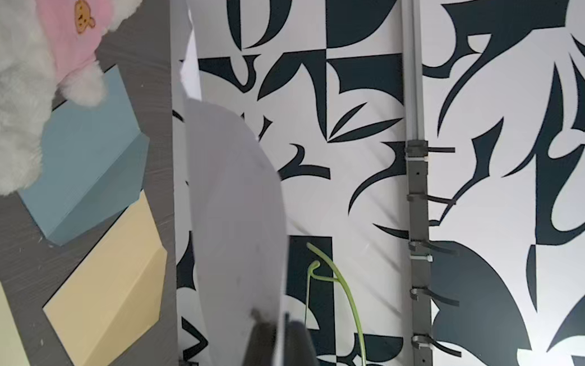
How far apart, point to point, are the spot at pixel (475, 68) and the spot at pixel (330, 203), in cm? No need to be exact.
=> approximately 33 centimeters
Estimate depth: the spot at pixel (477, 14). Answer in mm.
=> approximately 627 millimeters
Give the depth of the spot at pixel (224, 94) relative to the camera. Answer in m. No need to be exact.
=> approximately 0.73 meters
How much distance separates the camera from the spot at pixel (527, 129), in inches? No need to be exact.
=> approximately 25 inches
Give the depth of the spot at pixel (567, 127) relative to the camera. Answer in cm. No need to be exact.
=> approximately 62 centimeters
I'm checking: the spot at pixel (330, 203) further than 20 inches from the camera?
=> yep
